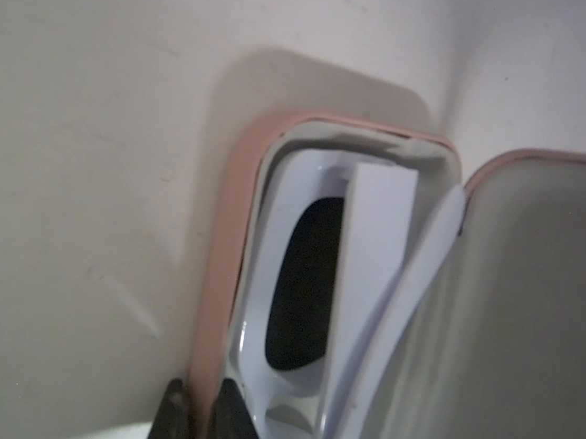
Question: What's the difference between how far the surface at (298, 378) is and how far the surface at (250, 226) is from the camera? Reply in plain English.
Answer: 0.021 metres, approximately.

Question: What's the z-distance of the surface at (193, 190) from the camera? Reply in plain English.
Answer: 0.080 metres or so.

Question: Tell me the distance from the viewpoint to the surface at (82, 300). Reply in plain English.
Answer: The depth is 0.072 metres.

Question: Find the distance between the surface at (251, 437) and the surface at (193, 190). Reply in plain English.
Answer: 0.050 metres or so.

Question: What's the distance from my viewpoint to the surface at (52, 39)? Reply in plain English.
Answer: 0.053 metres from the camera.

